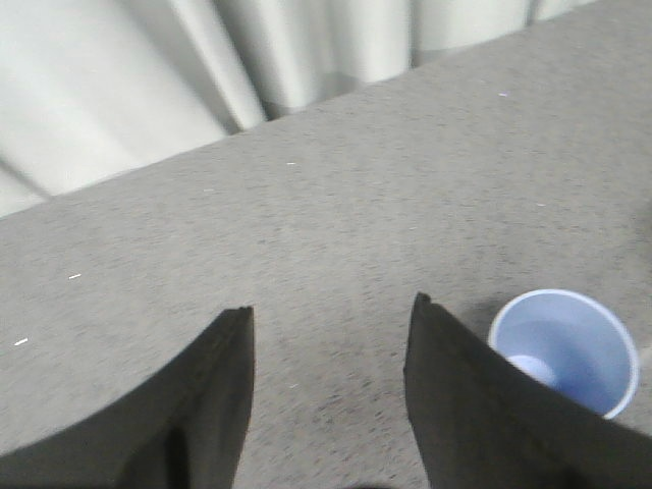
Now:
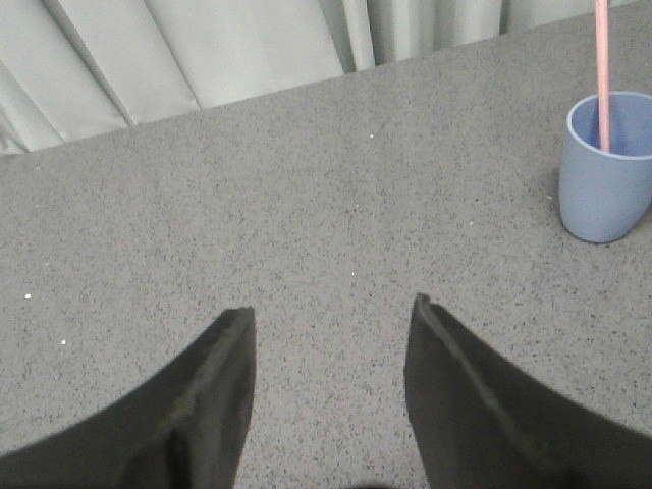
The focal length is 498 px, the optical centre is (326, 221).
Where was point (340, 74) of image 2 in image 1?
[222, 137]
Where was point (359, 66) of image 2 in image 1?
[244, 126]
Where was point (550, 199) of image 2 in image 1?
hidden
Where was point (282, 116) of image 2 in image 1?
[151, 213]
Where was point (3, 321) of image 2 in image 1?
out of view
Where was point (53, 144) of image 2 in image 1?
out of view
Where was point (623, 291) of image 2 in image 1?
out of view
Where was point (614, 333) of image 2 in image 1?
out of view
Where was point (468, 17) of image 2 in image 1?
[369, 54]
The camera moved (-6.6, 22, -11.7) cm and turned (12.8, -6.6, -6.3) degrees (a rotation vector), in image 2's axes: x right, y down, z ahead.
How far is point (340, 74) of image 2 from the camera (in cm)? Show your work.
Match in image 1: (222, 137)
Lens distortion: small
Without the rotation = (222, 137) rotated by (-12.8, 6.6, 6.3) degrees = (285, 242)
Shift in y = 242 - 74 = 168 px
Pixels from centre = 242 - 221 = 21 px
Depth = (focal length * move down - pixels from centre * move ahead) / shift = (498 * 22 - 21 * (-11.7)) / 168 = (10956 - (-245.7)) / 168 = 11201.7 / 168 = 66.7 cm
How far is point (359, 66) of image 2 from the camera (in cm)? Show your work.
Match in image 1: (244, 126)
Lens distortion: small
Without the rotation = (244, 126) rotated by (-12.8, 6.6, 6.3) degrees = (308, 234)
Shift in y = 234 - 66 = 168 px
Pixels from centre = 234 - 221 = 13 px
Depth = (focal length * move down - pixels from centre * move ahead) / shift = (498 * 22 - 13 * (-11.7)) / 168 = (10956 - (-152.1)) / 168 = 11108.1 / 168 = 66.1 cm
